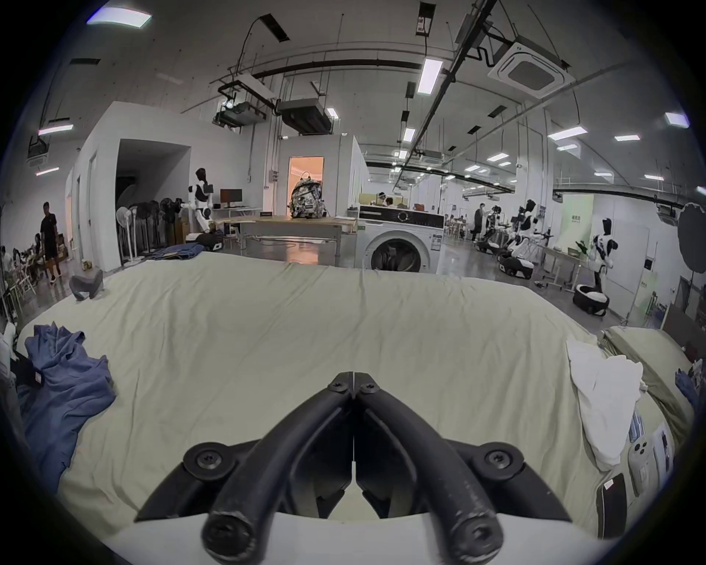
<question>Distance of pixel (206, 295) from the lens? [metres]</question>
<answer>0.51 m</answer>
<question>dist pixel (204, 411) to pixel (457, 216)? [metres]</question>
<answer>7.85 m</answer>
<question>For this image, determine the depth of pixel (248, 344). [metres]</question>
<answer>0.36 m</answer>
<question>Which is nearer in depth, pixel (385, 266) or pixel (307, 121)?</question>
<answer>pixel (385, 266)</answer>
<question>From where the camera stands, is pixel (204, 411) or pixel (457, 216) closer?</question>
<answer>pixel (204, 411)</answer>
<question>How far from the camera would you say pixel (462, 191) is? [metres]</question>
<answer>6.31 m</answer>
